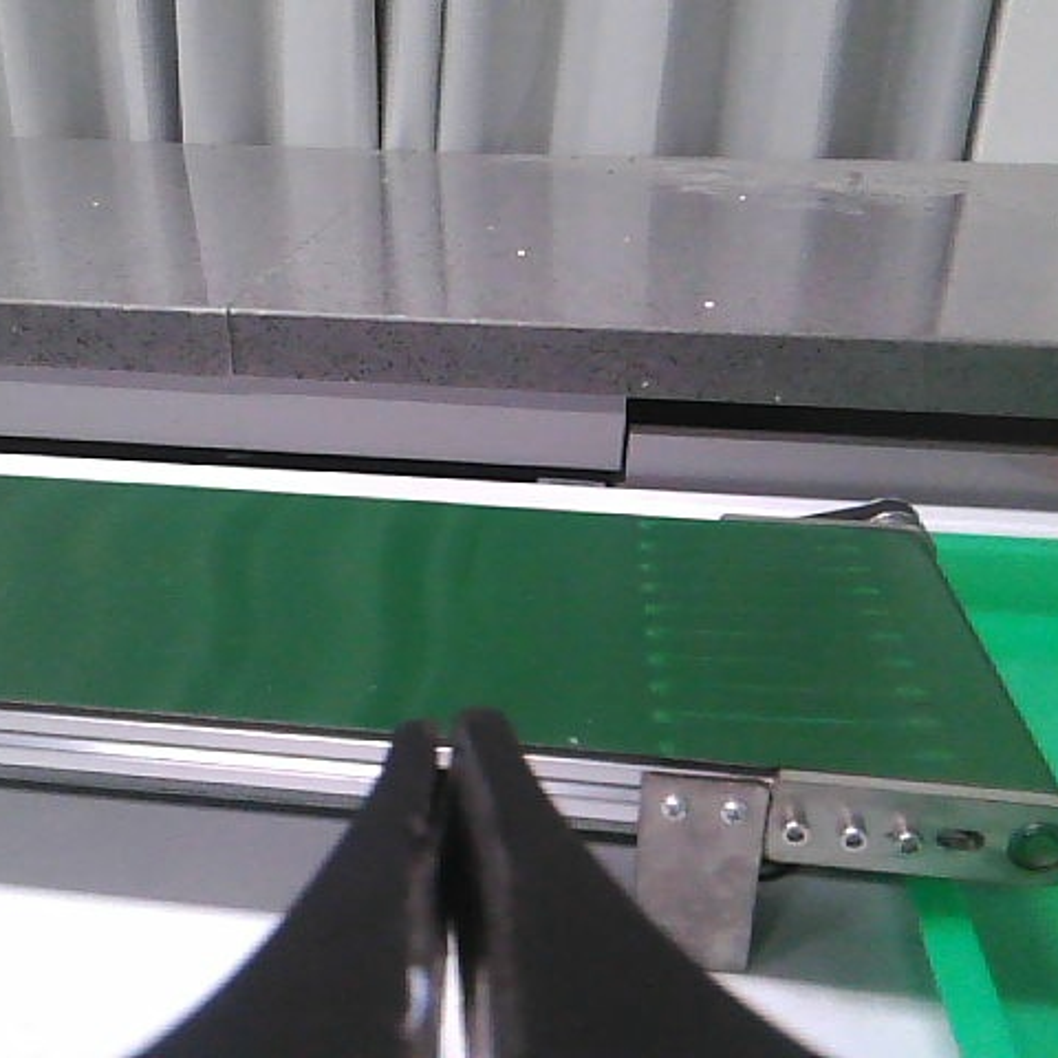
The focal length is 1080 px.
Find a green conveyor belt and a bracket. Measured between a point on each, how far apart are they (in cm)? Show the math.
Green conveyor belt: at (768, 644), depth ≈ 35.2 cm
Bracket: at (699, 821), depth ≈ 30.0 cm
Offset across the image ≈ 5.4 cm
Depth offset = 35.2 − 30.0 = 5.2 cm
Straight-line distance = √(offset across the image² + depth offset²) = √(5.4² + 5.2²) = 7.5 cm
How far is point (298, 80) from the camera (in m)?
1.208
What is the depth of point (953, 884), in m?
0.306
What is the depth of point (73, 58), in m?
1.251
